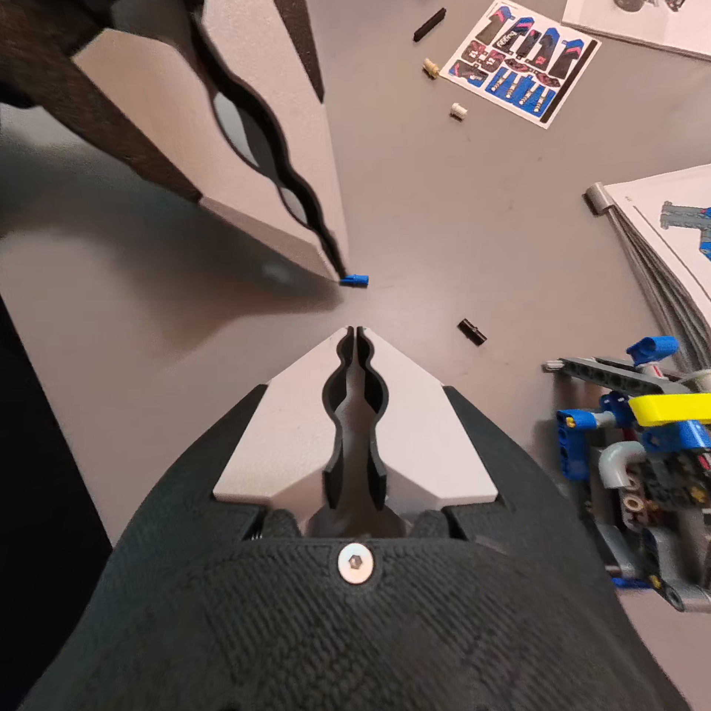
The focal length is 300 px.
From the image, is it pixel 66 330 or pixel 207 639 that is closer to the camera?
pixel 207 639

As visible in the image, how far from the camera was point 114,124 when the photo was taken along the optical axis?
8.7 centimetres

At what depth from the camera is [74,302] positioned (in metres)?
0.163

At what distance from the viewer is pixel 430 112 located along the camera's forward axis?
0.191 m

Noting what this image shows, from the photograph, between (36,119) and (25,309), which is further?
(36,119)

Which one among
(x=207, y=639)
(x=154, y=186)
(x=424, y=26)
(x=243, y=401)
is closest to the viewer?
(x=207, y=639)

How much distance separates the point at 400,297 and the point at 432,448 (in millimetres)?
106

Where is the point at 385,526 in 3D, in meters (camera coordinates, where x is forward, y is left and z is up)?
(0.140, -0.014, -0.080)

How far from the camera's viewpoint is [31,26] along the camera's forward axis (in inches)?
2.94

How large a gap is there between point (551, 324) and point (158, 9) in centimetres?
20.4

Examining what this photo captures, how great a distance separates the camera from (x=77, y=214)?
0.174 m

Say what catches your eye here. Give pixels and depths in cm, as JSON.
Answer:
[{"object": "tabletop", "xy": [442, 231], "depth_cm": 17.3}, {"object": "blue peg", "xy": [355, 280], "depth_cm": 16.2}, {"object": "black axle", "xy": [428, 24], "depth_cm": 20.0}, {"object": "sticker sheet", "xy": [518, 62], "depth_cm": 20.0}, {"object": "black peg", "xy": [471, 331], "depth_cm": 15.6}]

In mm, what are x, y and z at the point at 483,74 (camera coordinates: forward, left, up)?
(197, -85, 186)

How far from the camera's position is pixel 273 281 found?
16.7cm

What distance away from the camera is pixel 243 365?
0.157 metres

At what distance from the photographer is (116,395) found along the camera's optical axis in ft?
0.501

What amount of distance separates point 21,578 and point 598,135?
36.9 cm

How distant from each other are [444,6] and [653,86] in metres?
0.150
